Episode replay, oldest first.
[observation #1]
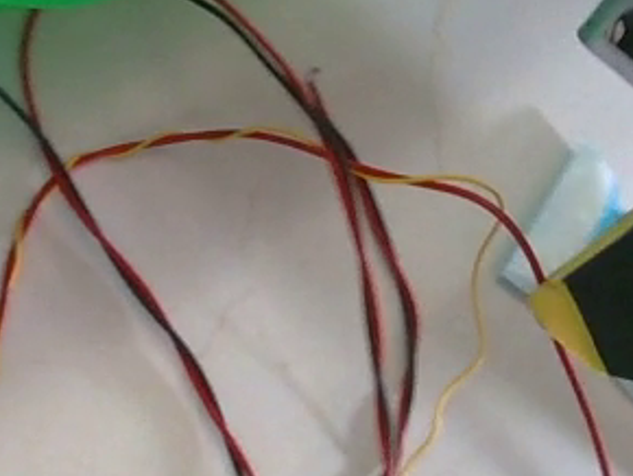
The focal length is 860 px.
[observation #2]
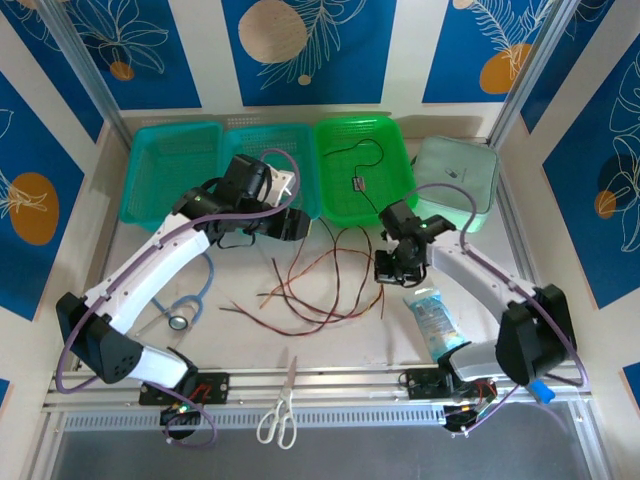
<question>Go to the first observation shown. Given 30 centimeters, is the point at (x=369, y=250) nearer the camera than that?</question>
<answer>No</answer>
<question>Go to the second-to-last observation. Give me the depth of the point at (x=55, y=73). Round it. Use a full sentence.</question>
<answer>Relative to the camera, the point at (x=55, y=73) sits at a depth of 34 centimeters.</answer>
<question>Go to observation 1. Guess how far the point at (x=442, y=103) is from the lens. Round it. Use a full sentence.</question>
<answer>The point at (x=442, y=103) lies at roughly 44 centimeters from the camera.</answer>
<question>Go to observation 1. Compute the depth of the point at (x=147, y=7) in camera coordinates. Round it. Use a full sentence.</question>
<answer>Seen from the camera, the point at (x=147, y=7) lies at a depth of 37 centimeters.</answer>
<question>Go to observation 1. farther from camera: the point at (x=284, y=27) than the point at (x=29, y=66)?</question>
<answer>Yes</answer>
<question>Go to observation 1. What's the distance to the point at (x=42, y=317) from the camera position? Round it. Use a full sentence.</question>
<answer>The distance from the camera to the point at (x=42, y=317) is 32 centimeters.</answer>
